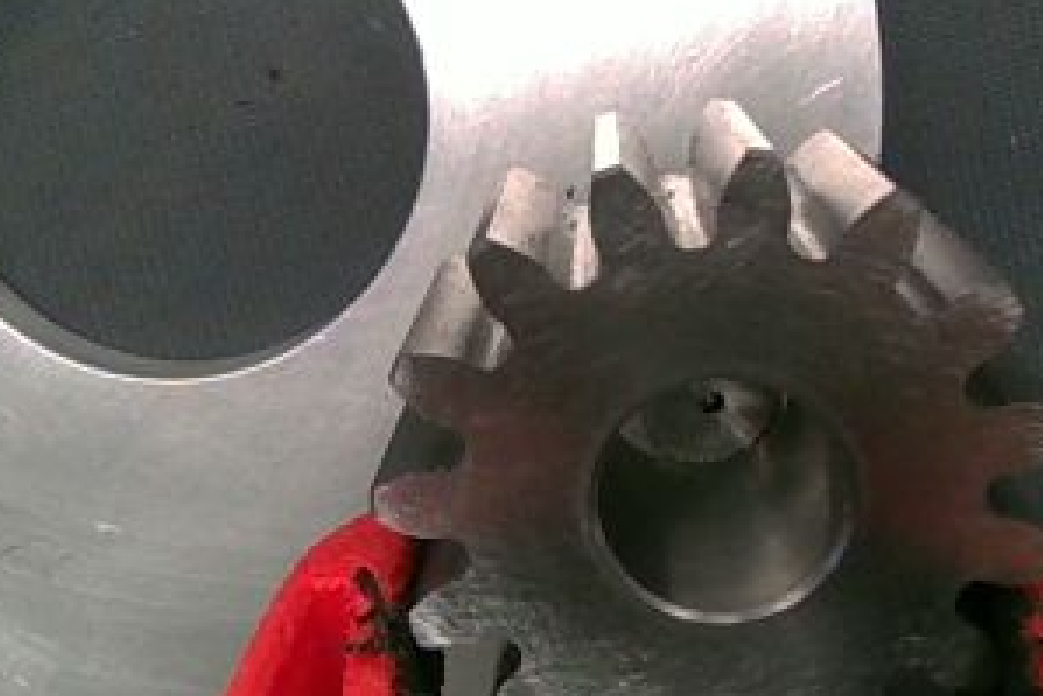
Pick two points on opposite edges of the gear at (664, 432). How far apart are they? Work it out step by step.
Real span ≈ 4.1 cm
Edge pixels: (444, 269), (981, 667)
Span in the image = √((981 − 444)² + (667 − 269)²) = 668 px
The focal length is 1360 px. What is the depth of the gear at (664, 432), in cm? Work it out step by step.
Depth = focal length × real span / span in the image = 1360 × 4.1 / 668 = 8.3 cm
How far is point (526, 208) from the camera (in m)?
0.09
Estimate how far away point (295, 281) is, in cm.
13.4
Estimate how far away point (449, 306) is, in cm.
8.2
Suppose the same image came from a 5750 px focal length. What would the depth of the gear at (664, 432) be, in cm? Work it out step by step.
Depth = focal length × real span / span in the image = 5750 × 4.1 / 668 = 35.3 cm
